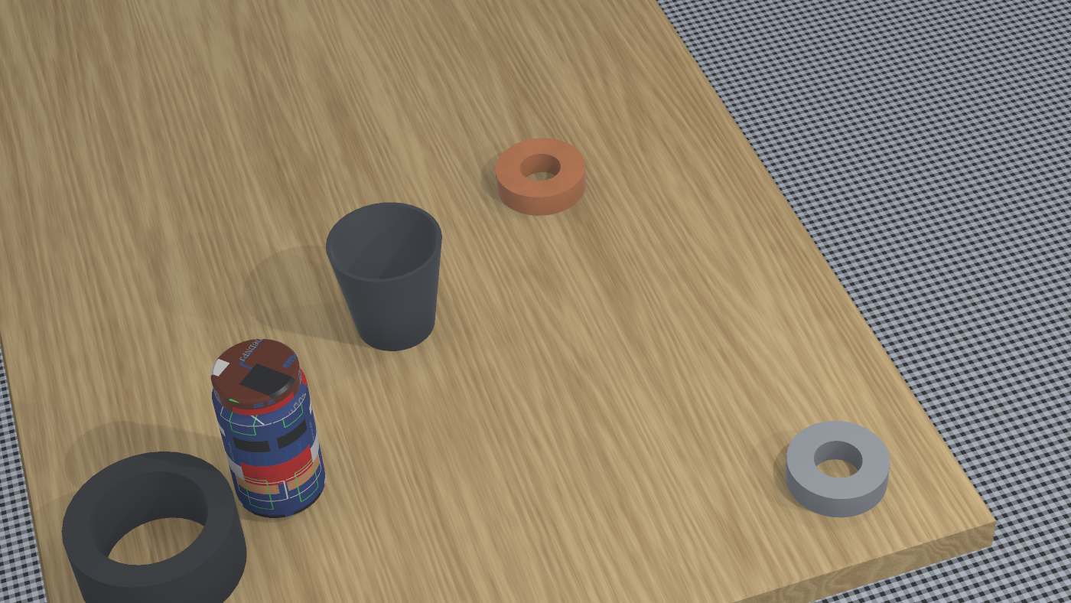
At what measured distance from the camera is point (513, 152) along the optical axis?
149.1cm

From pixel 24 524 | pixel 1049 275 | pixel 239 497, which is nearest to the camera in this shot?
pixel 239 497

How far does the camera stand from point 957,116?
9.501 ft

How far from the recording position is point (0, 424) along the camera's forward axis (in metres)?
2.547

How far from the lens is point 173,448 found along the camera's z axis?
1315 mm

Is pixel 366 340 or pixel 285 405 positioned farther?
pixel 366 340

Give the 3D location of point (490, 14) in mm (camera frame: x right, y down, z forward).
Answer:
(-39, -250, 1655)

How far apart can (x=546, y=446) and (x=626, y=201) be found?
255 millimetres

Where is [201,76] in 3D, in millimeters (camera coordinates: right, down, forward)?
(-284, -191, 1613)

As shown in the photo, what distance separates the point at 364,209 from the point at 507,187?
5.75 inches

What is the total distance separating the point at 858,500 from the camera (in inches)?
48.50

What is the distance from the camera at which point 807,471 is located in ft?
4.090

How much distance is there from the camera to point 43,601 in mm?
2333

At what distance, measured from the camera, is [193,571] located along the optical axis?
1180mm

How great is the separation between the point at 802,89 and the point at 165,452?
6.184 ft

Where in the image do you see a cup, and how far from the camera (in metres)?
(387, 255), 1.386 metres

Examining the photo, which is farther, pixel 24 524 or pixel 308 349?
pixel 24 524

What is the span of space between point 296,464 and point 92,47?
57.8 centimetres
